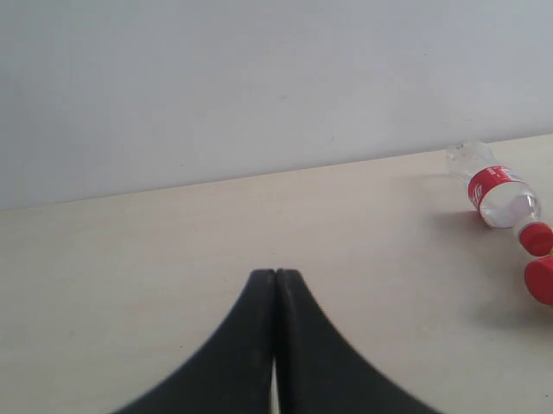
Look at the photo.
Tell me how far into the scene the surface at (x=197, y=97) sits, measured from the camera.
25.1in

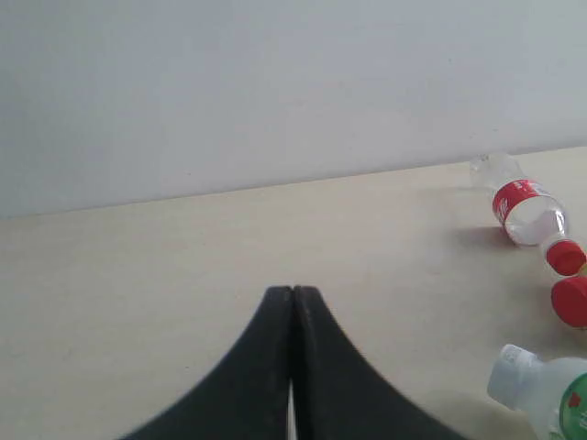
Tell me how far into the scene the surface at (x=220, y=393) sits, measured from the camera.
2.7in

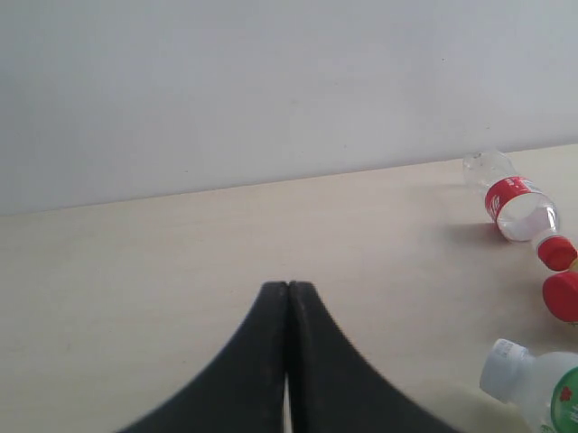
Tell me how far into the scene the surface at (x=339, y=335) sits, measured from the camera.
3.5in

